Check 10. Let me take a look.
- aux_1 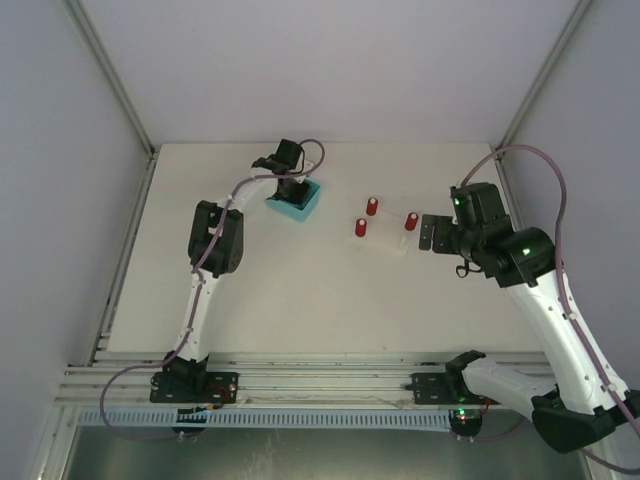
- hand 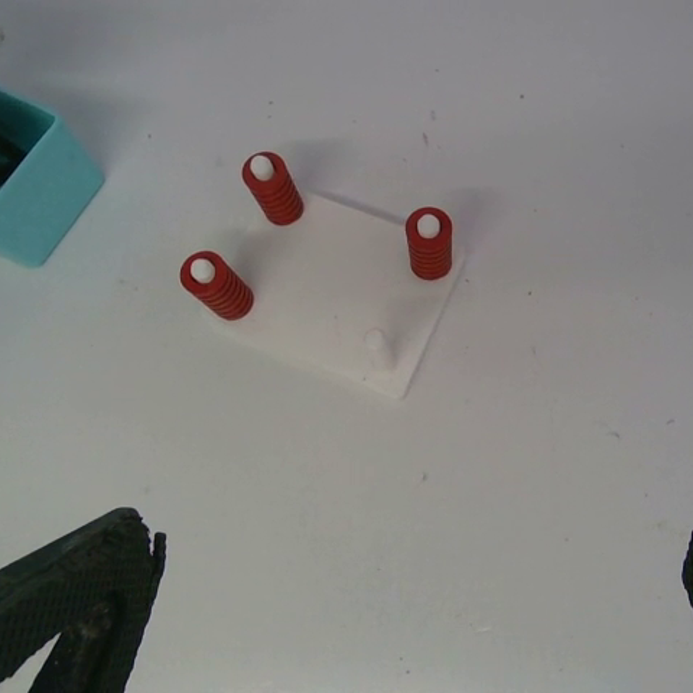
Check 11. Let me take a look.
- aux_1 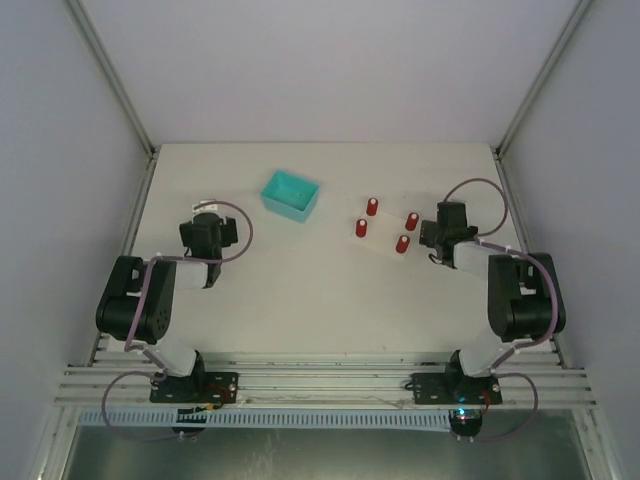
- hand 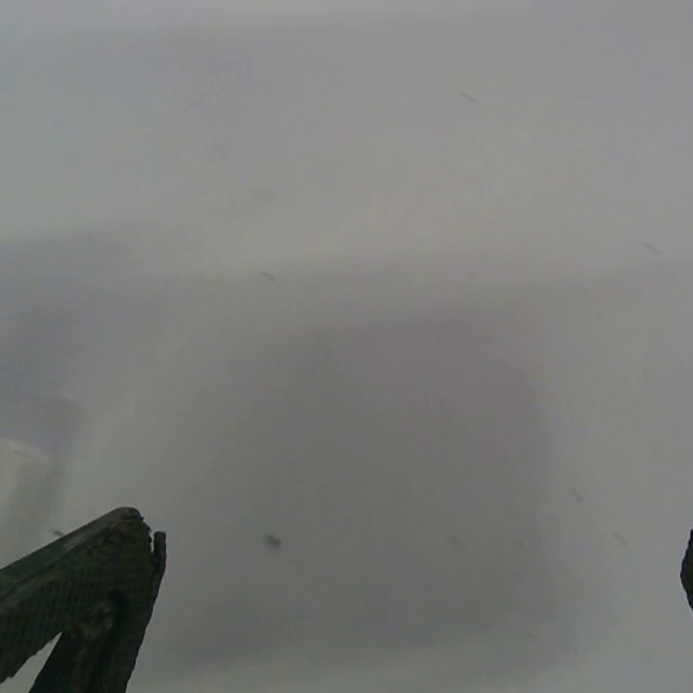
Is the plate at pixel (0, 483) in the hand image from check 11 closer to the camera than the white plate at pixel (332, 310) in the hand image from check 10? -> Yep.
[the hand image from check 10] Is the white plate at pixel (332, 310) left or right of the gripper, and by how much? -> Left 6.0cm.
